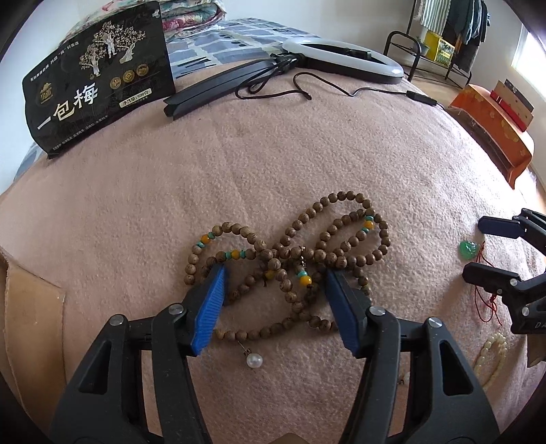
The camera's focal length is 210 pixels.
Work out how far the spot at pixel (313,152) is from the camera's viewpoint. Answer: 0.169m
From where this photo was taken, how far away is the loose pearl drop at (254,361)? Answer: 0.089m
Calculate the distance from the spot at pixel (358,125) to the loose pearl drop at (254,361). Answer: 0.223m
So how far away from us is the spot at pixel (200,114) in this picture? Answer: 0.199m
Find the distance between the spot at pixel (200,114) and the spot at pixel (313,152). Answer: 0.128m
Of the spot at pixel (298,199) and the spot at pixel (181,134), which one is farther from the camera? Answer: the spot at pixel (181,134)
The spot at pixel (358,125) is how far from the camera? Answer: 0.195m
